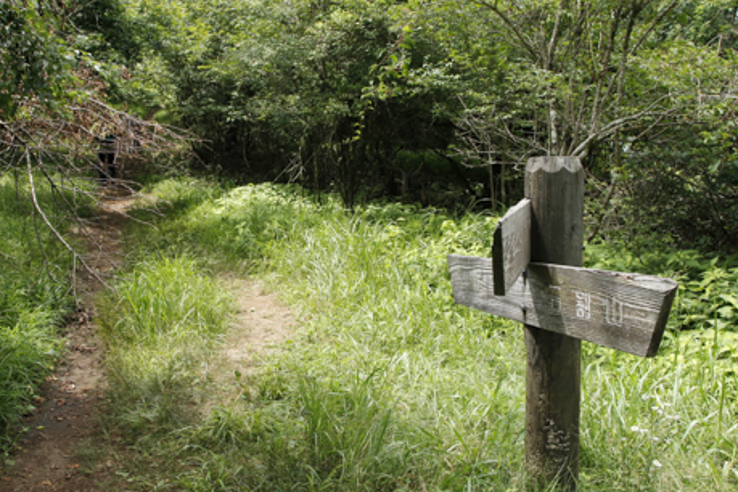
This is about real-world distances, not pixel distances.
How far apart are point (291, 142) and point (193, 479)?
30.0 ft

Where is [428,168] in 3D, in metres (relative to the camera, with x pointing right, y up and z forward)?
(1.20, 1.59, 11.30)

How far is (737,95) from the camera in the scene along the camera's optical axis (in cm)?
470

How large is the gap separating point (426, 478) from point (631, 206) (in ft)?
12.3

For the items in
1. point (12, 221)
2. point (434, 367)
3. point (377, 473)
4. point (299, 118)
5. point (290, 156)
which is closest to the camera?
point (377, 473)

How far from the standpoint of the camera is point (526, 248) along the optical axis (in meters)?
2.07

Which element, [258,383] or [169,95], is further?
[169,95]

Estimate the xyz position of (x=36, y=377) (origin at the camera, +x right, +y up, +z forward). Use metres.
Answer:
(-2.62, -1.03, 4.31)

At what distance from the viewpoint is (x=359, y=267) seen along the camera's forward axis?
5970 mm

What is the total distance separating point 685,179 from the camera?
5.01 metres

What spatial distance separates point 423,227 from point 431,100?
121 inches

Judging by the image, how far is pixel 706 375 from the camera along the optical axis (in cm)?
345

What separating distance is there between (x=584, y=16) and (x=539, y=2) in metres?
0.52

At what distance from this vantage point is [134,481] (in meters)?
3.22

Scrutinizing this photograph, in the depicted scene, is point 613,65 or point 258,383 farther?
point 613,65

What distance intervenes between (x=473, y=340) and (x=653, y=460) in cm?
184

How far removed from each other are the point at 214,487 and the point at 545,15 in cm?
568

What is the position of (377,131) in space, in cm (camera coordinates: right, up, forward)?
(14, 213, 1026)

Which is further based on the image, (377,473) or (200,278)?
(200,278)

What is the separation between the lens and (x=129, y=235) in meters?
8.76

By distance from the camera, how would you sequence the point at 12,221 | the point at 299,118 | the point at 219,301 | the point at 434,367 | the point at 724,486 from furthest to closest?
the point at 299,118 → the point at 12,221 → the point at 219,301 → the point at 434,367 → the point at 724,486

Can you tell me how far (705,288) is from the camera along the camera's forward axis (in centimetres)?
433

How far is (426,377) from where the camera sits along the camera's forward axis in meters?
3.79
